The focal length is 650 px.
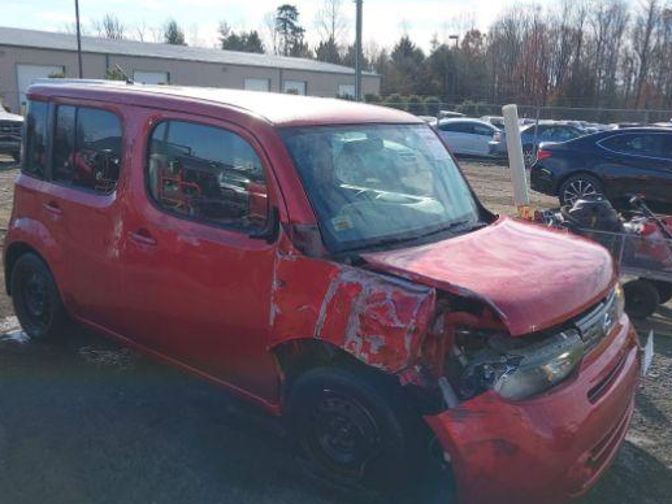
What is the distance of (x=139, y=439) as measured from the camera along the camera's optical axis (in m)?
3.69

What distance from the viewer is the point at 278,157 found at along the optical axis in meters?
3.25

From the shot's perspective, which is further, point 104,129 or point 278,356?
point 104,129

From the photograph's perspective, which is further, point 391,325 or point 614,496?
point 614,496

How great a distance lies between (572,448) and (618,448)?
1.99 feet

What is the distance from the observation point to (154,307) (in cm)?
381

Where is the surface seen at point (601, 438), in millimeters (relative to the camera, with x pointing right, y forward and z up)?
(1165, 2883, -821)

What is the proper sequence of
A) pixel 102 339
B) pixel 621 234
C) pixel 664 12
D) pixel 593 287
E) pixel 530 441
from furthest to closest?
pixel 664 12, pixel 621 234, pixel 102 339, pixel 593 287, pixel 530 441

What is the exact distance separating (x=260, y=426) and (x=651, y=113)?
29246 mm

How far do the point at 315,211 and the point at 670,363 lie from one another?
3.43m

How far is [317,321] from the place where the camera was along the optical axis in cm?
301

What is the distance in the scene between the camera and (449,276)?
2899 mm

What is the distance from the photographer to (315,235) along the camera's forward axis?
3.11 meters

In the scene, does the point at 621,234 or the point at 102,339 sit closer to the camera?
the point at 102,339

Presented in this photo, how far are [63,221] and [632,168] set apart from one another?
9.22 metres

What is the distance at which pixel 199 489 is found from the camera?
3.26 m

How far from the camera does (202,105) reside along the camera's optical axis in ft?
11.8

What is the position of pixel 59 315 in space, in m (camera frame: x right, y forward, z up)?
(-2.03, 4.69, -0.46)

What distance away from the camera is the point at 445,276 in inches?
114

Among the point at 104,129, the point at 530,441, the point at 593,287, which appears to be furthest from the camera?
the point at 104,129

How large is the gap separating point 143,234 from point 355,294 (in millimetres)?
1528

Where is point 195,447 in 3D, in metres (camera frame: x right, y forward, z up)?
(-0.79, 3.63, -1.11)

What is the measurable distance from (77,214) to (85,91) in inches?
32.3
